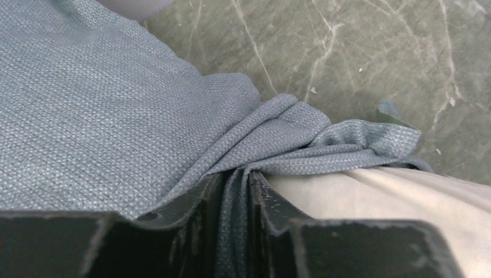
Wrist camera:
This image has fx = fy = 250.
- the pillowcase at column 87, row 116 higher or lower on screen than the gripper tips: higher
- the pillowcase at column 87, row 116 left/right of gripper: left
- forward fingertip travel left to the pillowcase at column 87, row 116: 0.018 m
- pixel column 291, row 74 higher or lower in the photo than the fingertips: higher
